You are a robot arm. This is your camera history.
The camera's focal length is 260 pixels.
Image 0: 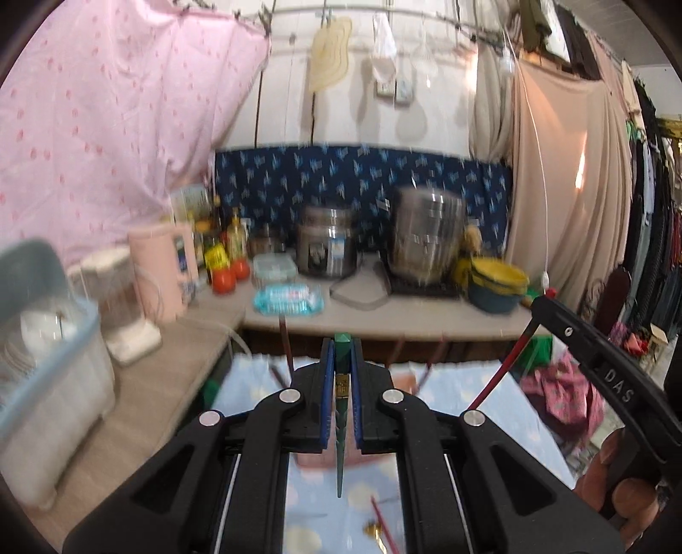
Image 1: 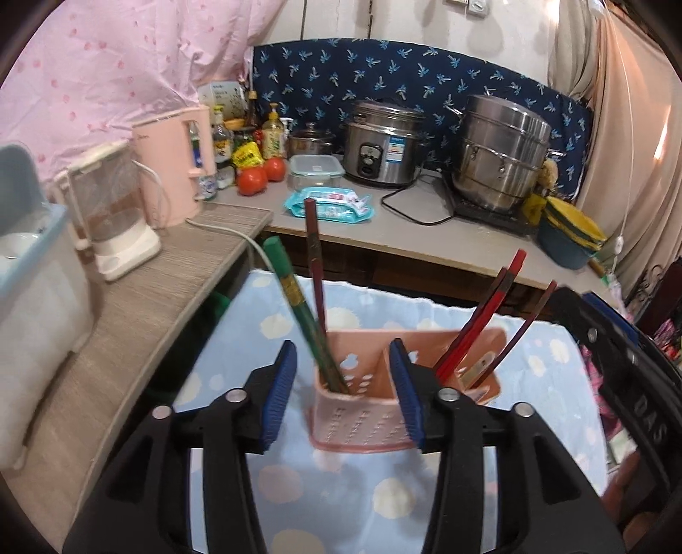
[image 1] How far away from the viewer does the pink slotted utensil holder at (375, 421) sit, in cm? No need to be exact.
19 centimeters
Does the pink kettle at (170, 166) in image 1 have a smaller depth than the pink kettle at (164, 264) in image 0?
Yes
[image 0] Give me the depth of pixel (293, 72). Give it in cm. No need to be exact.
100 centimeters
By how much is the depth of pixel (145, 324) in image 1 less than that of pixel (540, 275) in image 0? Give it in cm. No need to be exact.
82 centimeters
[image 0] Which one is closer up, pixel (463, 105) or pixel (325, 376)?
Pixel (325, 376)
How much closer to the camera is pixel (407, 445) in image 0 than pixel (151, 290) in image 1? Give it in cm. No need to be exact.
28 centimeters
